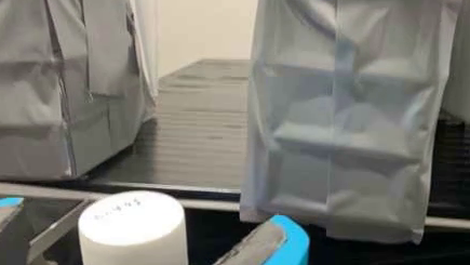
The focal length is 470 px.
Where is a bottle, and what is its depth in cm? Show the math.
Location: (133, 244)
Edge pixels: (82, 261), (187, 250)
Apparent span = √((187 - 82)² + (261 - 250)²) = 106 px
Real span ≈ 3.8 cm
Distance = focal length · real span / apparent span = 470 · 3.8 / 106 = 16.8 cm
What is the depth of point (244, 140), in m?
0.368
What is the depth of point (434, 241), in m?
0.513
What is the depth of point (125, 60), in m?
0.330
